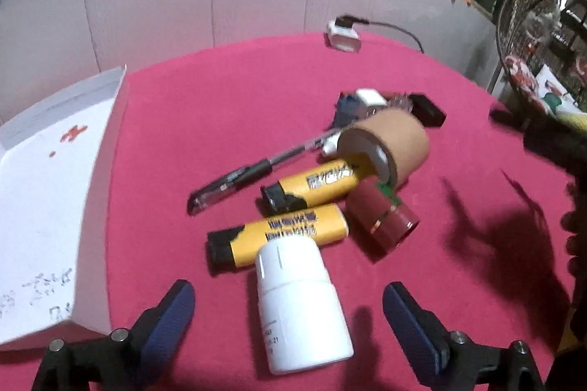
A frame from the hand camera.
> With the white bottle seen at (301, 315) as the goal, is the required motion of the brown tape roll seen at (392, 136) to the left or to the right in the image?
left
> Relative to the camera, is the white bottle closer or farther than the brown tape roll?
closer
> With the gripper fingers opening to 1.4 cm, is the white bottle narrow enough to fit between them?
no
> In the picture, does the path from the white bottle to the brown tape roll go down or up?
up
